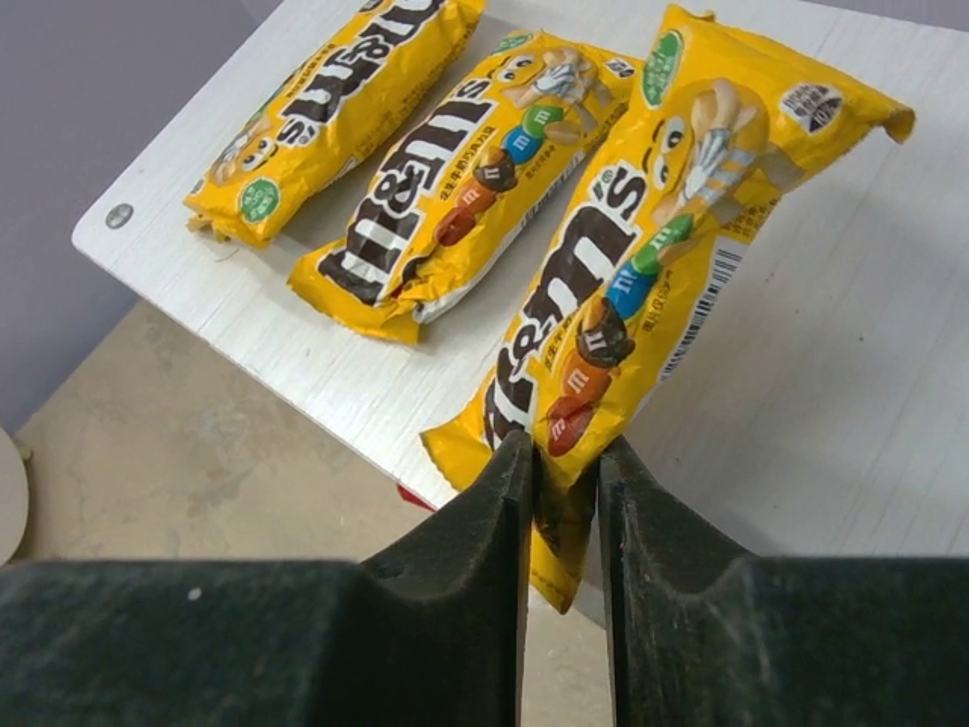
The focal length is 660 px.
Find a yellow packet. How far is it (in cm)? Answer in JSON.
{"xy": [474, 167], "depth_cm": 18.5}
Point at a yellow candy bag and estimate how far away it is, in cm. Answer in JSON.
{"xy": [345, 99], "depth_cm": 21.4}
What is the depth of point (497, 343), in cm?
18.8
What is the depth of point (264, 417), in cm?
64.4
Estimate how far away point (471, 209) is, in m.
0.182
